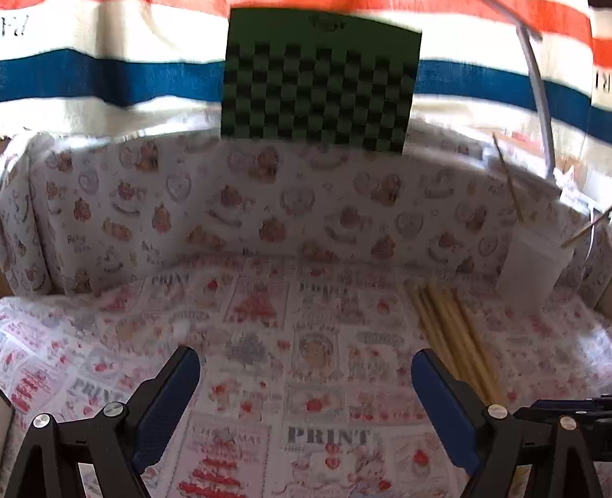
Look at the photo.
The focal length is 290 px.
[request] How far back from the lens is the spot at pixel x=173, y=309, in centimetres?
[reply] 24.7 cm
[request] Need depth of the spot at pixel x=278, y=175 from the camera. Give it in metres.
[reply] 0.287 m
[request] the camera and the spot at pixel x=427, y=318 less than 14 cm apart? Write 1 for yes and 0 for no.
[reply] 0
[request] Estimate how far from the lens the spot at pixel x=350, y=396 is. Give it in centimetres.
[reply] 18.2 cm
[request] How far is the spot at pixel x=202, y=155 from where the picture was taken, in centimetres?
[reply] 27.1 cm
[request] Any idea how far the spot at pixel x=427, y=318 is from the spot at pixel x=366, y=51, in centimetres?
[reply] 26.2 cm
